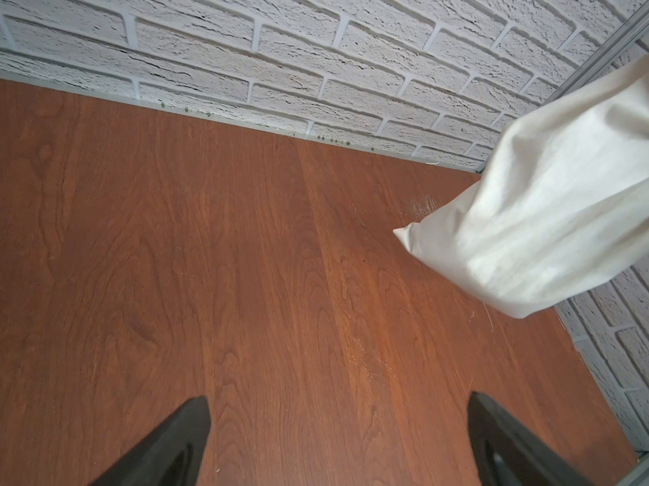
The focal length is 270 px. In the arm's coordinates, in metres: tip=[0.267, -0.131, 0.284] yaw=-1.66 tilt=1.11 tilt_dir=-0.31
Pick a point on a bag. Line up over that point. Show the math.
Bag: pixel (574, 203)
Spot straight below the gripper: (244, 434)
Error right in the picture ≈ 0.193 m
Error up in the picture ≈ 0.137 m
Picture right, in the arm's axes = (cos(yaw), sin(yaw)) = (cos(-1.66), sin(-1.66)) = (-0.089, -0.996)
Picture up, in the arm's axes = (-sin(yaw), cos(yaw)) = (0.996, -0.089)
Move = error right × picture right + error up × picture up = 0.193 × (-0.089, -0.996) + 0.137 × (0.996, -0.089) = (0.119, -0.204) m
New position = tip + move = (0.267, -0.131) + (0.119, -0.204) = (0.386, -0.335) m
Length of the move = √(0.119² + (-0.204)²) = 0.236 m
Lined up to begin with (within 0.02 m)? 0.236 ≥ 0.02, so no
